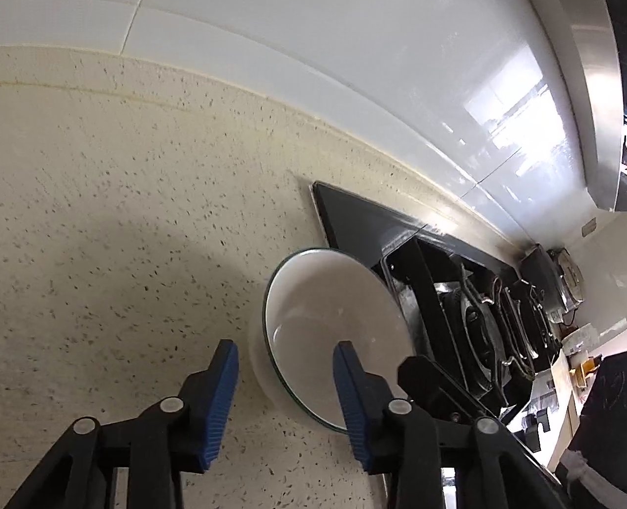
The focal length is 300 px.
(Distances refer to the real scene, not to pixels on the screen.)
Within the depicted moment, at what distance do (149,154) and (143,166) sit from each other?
17mm

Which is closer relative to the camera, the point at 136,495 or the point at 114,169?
the point at 136,495

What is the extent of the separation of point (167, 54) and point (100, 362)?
10.51 inches

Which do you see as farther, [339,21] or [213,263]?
[339,21]

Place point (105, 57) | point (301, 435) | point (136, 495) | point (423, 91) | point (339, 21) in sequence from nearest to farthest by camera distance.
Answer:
point (136, 495) → point (301, 435) → point (105, 57) → point (339, 21) → point (423, 91)

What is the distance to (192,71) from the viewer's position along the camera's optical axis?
0.798ft

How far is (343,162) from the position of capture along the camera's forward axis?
386mm

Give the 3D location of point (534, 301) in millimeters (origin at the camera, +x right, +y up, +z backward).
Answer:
(507, -98, -555)

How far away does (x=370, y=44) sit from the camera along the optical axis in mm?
263

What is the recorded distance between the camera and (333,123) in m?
0.349

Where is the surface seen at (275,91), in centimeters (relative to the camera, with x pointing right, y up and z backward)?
(-3.7, 17.5, -29.3)

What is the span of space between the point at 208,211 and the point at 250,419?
148mm

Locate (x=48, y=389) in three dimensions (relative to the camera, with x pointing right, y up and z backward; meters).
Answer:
(-0.126, -0.065, -0.094)

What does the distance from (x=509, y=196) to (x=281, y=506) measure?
0.718 m

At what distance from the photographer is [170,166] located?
0.216 metres

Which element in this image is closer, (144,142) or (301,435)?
(301,435)

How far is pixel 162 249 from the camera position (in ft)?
0.581

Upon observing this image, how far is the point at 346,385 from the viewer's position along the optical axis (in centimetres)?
9.6

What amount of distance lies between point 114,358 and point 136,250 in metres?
0.070

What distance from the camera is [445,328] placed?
0.233 meters

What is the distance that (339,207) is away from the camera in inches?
12.41

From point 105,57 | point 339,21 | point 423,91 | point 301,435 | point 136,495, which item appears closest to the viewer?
point 136,495

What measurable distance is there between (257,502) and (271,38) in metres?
0.363
